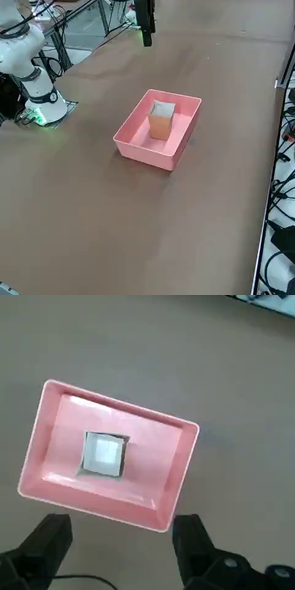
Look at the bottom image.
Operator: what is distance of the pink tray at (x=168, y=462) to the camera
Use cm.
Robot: 58.9 centimetres
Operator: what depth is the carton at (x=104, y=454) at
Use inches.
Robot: 17.0 inches
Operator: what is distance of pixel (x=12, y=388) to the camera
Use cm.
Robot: 54.2 centimetres
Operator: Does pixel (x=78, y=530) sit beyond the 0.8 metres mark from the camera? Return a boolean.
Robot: false
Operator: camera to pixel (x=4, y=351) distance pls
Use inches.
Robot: 21.0 inches
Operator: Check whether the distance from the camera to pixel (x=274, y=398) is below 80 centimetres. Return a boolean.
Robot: true
